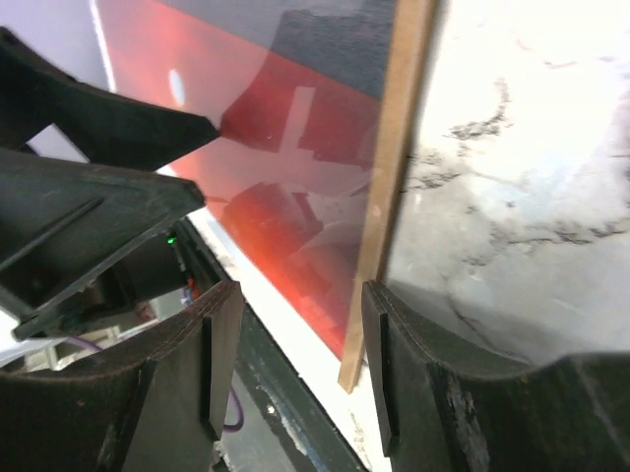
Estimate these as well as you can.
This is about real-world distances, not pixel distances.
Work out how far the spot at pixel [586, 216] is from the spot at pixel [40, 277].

19.1 centimetres

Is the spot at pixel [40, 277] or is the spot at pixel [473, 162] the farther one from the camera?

The spot at pixel [40, 277]

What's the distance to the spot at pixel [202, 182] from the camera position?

29.5 centimetres

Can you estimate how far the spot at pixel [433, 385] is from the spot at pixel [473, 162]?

6.5 centimetres

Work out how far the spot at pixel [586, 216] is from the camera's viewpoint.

8.4 centimetres

